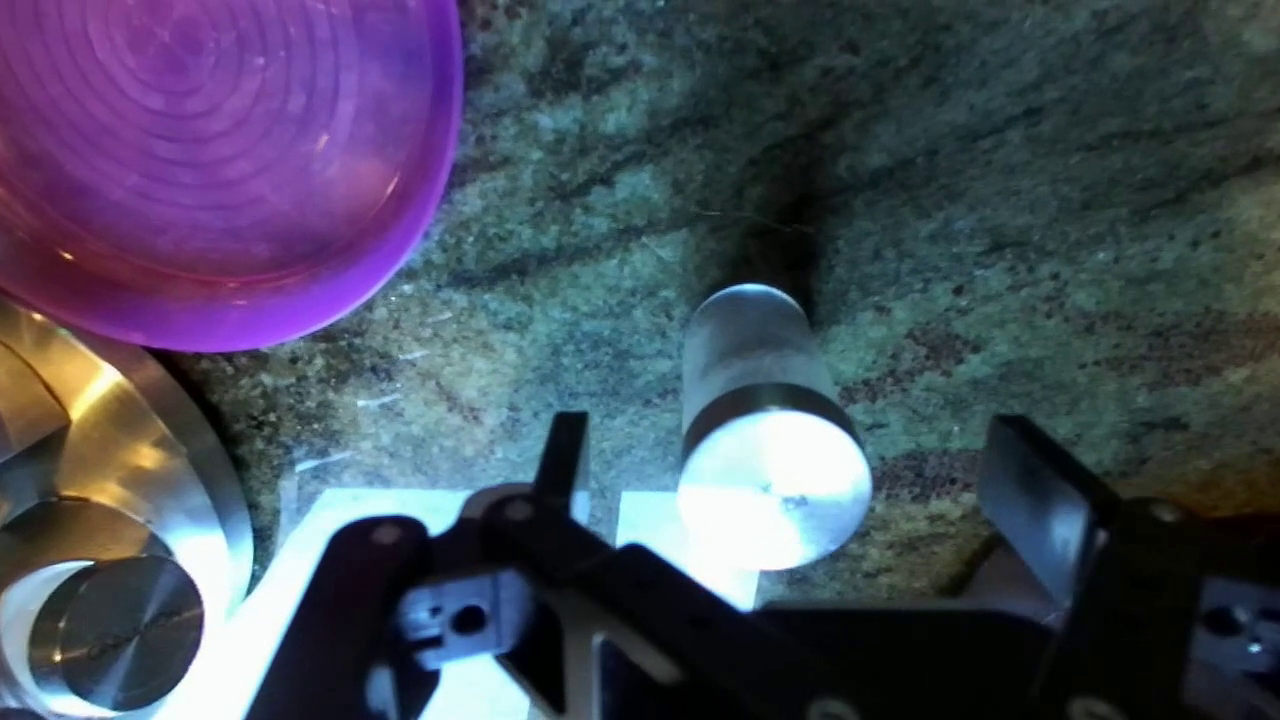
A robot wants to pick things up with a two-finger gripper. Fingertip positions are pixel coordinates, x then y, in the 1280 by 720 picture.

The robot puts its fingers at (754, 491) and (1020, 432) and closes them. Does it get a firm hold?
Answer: No

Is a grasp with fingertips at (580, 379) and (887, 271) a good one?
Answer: No

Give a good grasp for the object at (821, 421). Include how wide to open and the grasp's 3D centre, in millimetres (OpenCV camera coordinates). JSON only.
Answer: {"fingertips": [[638, 452], [888, 406]], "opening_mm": 67, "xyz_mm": [30, 18, 194]}

